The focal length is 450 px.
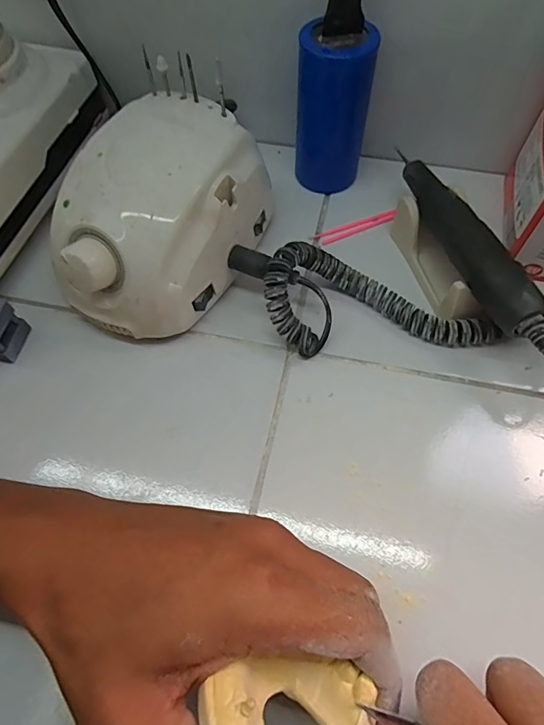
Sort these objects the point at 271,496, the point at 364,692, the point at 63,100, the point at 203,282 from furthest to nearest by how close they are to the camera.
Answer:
1. the point at 63,100
2. the point at 203,282
3. the point at 271,496
4. the point at 364,692

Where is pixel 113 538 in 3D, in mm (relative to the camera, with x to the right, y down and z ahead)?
(-63, 70, 178)

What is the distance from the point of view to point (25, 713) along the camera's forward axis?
238 millimetres

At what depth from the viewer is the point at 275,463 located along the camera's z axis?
0.257 metres

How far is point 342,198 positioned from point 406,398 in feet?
0.561

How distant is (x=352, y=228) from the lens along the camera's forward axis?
33.5cm

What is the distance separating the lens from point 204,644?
0.153 metres

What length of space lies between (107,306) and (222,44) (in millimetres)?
395

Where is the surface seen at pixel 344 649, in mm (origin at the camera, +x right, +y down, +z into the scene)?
(27, 105, 164)

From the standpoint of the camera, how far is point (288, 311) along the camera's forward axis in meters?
0.272

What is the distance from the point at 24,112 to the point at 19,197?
0.056 meters

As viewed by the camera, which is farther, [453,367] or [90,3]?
[90,3]

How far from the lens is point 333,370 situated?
0.282m

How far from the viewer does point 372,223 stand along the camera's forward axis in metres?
0.336

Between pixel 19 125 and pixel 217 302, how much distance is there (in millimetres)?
166

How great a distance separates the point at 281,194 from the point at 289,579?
0.905ft

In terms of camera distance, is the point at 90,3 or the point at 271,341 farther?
the point at 90,3

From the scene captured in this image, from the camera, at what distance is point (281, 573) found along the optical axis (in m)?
0.166

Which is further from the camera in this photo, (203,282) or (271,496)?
(203,282)

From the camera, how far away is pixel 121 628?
0.514 feet

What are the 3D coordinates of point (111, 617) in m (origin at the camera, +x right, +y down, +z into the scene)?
(-0.057, 0.091, 0.159)

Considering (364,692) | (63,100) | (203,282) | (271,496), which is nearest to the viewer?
(364,692)

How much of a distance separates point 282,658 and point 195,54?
1.762ft
